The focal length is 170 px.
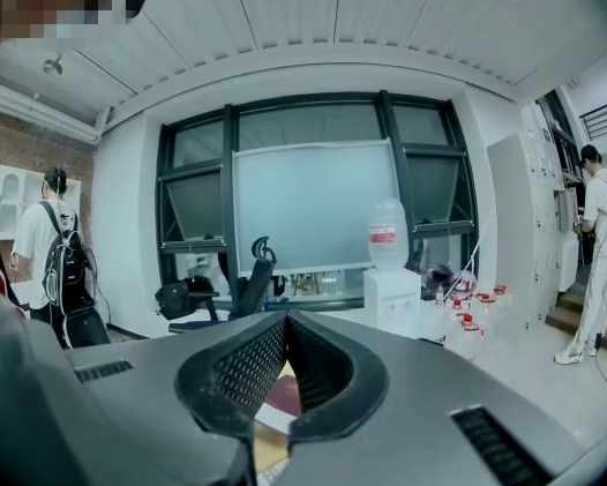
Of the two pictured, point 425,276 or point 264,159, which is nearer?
point 264,159

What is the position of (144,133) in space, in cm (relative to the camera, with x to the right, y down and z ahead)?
(-171.5, -115.4, 125.1)

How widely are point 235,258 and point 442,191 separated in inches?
90.98

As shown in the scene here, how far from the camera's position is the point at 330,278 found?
1769 millimetres

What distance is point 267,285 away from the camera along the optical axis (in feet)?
3.264

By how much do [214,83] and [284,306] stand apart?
2335 millimetres

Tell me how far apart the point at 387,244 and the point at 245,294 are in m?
1.067

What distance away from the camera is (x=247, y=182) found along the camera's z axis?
5.248 ft

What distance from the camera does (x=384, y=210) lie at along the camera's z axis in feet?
3.379

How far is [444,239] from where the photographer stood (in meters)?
1.784

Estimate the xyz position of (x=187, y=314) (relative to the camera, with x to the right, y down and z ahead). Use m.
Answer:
(-1.146, 0.744, 1.510)

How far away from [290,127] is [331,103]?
0.545m

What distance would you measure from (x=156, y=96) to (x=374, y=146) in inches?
94.73

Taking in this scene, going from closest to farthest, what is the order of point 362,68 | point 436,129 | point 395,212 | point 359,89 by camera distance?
point 395,212 → point 362,68 → point 359,89 → point 436,129

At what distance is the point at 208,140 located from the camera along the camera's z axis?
1642 mm

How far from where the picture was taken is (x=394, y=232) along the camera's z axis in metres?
1.020

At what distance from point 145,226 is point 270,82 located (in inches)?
75.80

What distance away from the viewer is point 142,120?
1224 mm

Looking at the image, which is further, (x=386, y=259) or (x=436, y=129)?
(x=436, y=129)

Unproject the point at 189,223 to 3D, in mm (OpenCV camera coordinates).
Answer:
(-1286, -203, 1754)

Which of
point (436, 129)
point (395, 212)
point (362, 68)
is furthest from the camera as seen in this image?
point (436, 129)

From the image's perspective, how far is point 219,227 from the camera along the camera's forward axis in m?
1.749

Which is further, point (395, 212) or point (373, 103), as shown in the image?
point (373, 103)
